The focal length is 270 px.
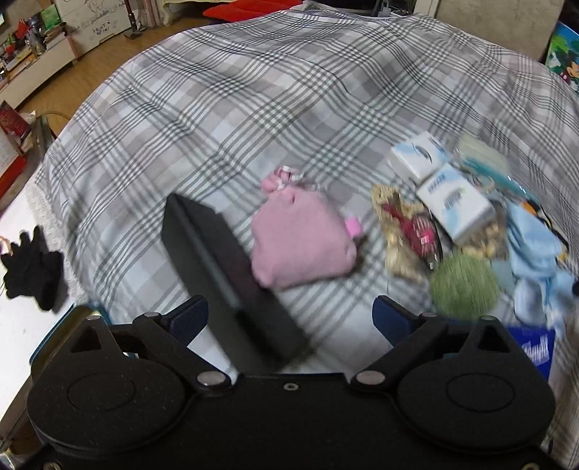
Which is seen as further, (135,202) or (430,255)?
(135,202)

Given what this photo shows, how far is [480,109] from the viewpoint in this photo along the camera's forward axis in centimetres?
36.4

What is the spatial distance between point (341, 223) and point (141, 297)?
0.21 meters

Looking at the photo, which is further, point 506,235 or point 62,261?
point 62,261

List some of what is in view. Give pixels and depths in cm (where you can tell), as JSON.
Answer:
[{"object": "black glove", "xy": [33, 268]}, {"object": "blue tissue box", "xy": [536, 351]}, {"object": "black triangular case", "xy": [224, 275], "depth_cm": 18.4}, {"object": "green fuzzy ball", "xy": [465, 286], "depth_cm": 18.0}, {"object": "pink drawstring pouch", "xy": [300, 239], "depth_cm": 21.2}, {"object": "plaid bedspread", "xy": [253, 109], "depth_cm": 31.5}]

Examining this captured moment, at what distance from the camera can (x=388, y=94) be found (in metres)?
0.36

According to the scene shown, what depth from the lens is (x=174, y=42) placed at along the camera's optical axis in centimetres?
40.2

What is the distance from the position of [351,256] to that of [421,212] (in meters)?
0.09

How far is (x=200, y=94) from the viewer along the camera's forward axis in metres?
0.33

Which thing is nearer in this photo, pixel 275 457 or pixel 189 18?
pixel 275 457

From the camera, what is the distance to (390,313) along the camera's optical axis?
115 millimetres

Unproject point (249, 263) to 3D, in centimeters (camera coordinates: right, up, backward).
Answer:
(-3.8, -2.4, -23.6)

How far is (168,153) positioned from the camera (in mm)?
298

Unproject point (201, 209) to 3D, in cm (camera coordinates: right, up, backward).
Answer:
(-8.1, 2.3, -23.1)

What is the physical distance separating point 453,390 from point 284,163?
0.952 feet

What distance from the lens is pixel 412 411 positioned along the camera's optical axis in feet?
0.15

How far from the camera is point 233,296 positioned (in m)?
0.18

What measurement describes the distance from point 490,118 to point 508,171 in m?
0.19
